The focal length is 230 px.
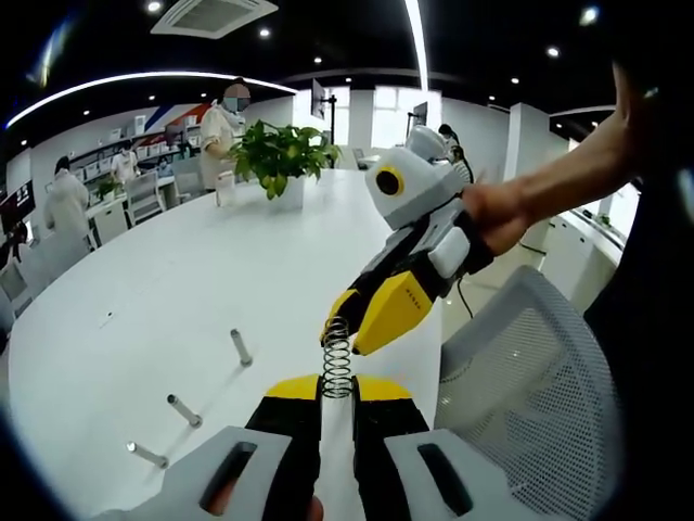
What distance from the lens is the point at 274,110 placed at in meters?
5.090

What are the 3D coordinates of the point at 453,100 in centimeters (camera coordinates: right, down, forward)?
(258.9, -389.9, 368.6)

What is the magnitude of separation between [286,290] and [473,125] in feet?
18.570

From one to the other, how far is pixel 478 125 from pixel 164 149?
7.258 meters

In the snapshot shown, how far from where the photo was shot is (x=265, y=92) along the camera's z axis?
486.2 cm

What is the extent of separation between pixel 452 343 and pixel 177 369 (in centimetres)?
38.9

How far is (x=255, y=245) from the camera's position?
21.55 inches

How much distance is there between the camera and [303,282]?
0.423 metres

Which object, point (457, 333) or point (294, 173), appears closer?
point (457, 333)

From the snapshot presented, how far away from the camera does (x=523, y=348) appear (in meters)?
0.186

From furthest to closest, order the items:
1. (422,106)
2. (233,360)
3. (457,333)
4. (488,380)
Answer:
1. (422,106)
2. (457,333)
3. (233,360)
4. (488,380)

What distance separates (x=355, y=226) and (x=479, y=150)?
5.222 metres

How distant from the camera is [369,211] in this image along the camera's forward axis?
812 mm

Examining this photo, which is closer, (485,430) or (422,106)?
(485,430)

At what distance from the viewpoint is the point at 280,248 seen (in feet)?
1.769

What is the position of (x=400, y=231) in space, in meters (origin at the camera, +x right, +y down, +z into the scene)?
(0.056, -0.036, 0.208)

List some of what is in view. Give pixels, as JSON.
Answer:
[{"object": "small coiled metal spring", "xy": [337, 355]}]

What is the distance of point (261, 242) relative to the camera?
567 millimetres
